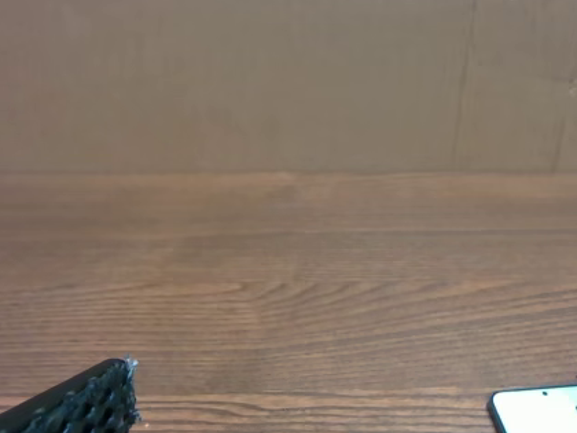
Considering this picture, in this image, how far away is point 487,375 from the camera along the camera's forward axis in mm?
293

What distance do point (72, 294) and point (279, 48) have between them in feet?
1.181

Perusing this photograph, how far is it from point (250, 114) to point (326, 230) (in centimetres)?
21.0

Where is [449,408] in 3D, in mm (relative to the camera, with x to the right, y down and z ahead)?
(104, 125, 275)

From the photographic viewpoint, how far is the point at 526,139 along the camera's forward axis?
576mm

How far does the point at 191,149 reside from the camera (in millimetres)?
634

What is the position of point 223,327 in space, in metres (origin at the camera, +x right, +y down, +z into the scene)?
(-0.051, 0.088, 0.362)

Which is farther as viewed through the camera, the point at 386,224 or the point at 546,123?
the point at 546,123

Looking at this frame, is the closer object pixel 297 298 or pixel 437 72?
pixel 297 298

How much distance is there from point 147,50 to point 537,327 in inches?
21.09

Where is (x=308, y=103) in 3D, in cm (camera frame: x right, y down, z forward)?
(2.7, -14.7, 59.0)

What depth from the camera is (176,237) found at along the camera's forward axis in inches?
19.42

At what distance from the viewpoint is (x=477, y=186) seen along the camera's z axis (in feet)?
1.839

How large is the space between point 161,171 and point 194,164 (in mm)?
49

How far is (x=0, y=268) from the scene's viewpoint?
462 mm

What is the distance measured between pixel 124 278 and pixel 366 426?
266 millimetres

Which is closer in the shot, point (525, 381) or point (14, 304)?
point (525, 381)

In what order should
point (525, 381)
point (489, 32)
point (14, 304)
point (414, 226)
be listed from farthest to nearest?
point (489, 32), point (414, 226), point (14, 304), point (525, 381)

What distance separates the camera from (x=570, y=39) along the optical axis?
1.689 feet

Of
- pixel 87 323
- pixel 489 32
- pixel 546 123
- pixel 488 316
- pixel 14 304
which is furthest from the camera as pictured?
pixel 546 123

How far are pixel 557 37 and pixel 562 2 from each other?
4.0 cm

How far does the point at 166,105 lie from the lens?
0.611m

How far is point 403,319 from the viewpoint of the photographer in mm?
352
